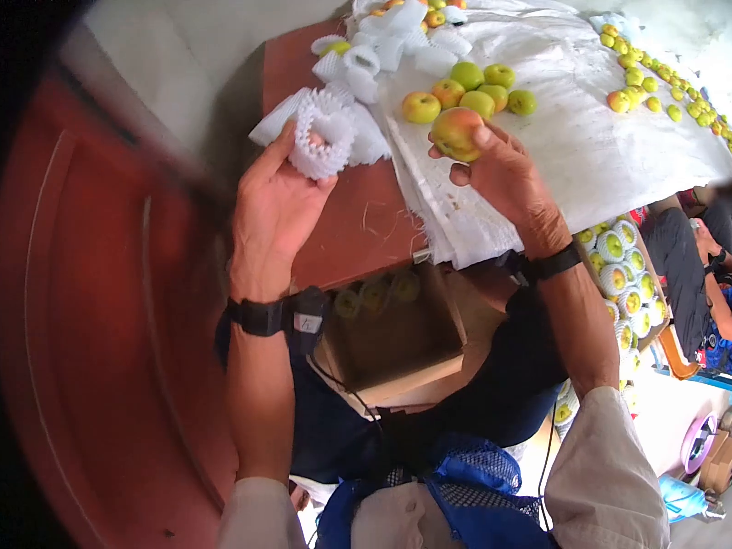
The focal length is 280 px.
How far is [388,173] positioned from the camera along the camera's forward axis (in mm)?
434

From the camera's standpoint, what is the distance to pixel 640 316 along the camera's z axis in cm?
46.3

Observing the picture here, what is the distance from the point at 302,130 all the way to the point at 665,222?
2.696ft

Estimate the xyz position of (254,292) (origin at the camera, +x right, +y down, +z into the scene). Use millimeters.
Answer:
(-106, 16, 252)

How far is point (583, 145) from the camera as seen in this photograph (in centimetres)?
41.5

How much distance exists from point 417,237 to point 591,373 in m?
0.31

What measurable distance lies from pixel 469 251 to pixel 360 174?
8.42 inches

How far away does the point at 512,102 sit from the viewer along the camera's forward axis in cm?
40.9

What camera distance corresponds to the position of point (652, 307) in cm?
45.5

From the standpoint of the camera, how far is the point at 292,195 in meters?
0.27

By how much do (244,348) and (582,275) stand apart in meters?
0.39

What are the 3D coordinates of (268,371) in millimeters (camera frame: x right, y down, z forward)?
(-106, 99, 270)

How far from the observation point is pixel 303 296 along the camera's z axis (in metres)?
0.26

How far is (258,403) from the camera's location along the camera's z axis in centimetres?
26.3

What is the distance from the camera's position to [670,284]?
17.02 inches

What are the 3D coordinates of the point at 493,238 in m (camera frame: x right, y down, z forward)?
(0.185, -0.055, 0.380)

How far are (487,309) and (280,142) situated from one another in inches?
25.58

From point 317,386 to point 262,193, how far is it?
38.5cm
